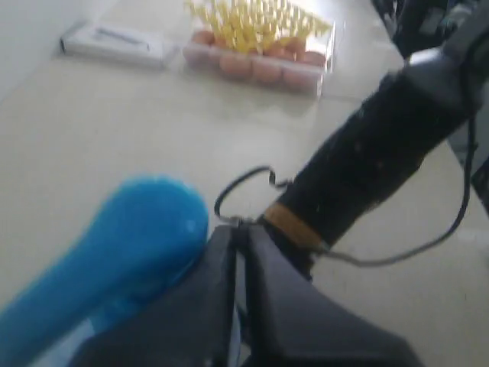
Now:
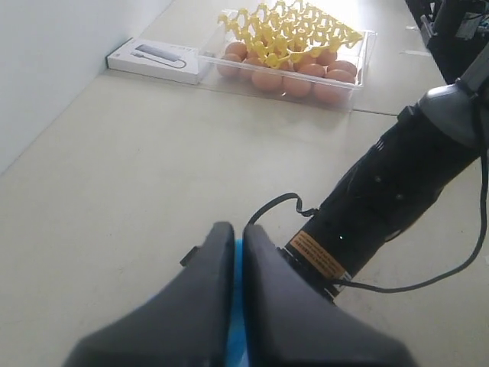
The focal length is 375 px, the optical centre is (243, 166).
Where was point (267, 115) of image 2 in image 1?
[236, 101]
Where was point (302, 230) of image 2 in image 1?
[277, 202]
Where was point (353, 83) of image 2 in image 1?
[322, 70]
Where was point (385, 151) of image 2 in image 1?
[367, 118]
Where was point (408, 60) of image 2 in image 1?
[374, 53]
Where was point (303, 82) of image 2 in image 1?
[273, 68]
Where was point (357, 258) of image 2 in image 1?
[335, 231]
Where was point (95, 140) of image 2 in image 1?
[49, 122]
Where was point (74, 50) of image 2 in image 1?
[26, 25]
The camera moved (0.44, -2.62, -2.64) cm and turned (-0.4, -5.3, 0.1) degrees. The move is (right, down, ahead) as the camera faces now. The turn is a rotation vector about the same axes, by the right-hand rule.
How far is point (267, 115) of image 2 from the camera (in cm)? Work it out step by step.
Same point in image 1: (236, 101)
Lens distortion: small
Corrected for the turn = (236, 101) rotated by (0.4, 5.3, -0.1) degrees = (271, 98)
Parallax in y = 98 - 115 = -17 px
Pixels from centre = 98 - 166 = -68 px
Depth = (focal length * move down - pixels from centre * move ahead) / parallax = (375 * (-2.62) - (-68) * (-2.64)) / (-17) = (-982.5 - 179.52) / (-17) = -1162.02 / (-17) = 68.4 cm
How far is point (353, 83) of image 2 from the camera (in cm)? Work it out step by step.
Same point in image 1: (322, 70)
Lens distortion: small
Corrected for the turn = (322, 70) rotated by (0.4, 5.3, -0.1) degrees = (359, 65)
Parallax in y = 65 - 83 = -18 px
Pixels from centre = 65 - 166 = -101 px
Depth = (focal length * move down - pixels from centre * move ahead) / parallax = (375 * (-2.62) - (-101) * (-2.64)) / (-18) = (-982.5 - 266.64) / (-18) = -1249.14 / (-18) = 69.4 cm
